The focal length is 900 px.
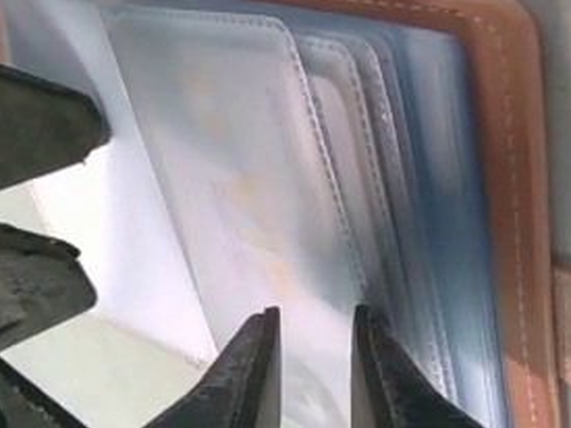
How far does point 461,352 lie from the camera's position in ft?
0.468

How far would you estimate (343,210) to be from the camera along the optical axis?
144mm

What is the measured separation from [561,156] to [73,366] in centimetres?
25.9

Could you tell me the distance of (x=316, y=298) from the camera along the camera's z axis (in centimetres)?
16.5

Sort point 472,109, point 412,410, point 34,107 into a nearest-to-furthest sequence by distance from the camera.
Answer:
point 412,410 < point 472,109 < point 34,107

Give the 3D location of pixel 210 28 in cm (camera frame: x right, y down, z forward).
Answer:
(-1.2, -3.1, 15.0)

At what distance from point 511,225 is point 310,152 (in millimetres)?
36

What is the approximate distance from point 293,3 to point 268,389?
0.059 metres

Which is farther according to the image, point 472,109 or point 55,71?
point 55,71

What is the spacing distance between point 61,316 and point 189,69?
0.049 metres

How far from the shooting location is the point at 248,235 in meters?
0.173

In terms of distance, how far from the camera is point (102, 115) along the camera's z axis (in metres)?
0.200

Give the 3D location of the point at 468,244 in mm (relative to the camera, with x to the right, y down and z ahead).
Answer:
(27, 4, 130)

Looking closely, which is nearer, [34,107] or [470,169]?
[470,169]

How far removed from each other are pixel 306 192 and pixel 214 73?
2.6cm

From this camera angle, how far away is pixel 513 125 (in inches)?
4.63

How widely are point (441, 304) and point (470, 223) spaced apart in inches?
0.69

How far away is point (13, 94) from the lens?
0.193 metres

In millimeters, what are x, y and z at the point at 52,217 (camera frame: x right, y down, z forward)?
(-66, 1, 258)

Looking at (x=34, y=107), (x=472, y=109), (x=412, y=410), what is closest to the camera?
(x=412, y=410)

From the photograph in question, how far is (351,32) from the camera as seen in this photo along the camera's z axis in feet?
0.416

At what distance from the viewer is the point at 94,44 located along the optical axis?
0.614 ft
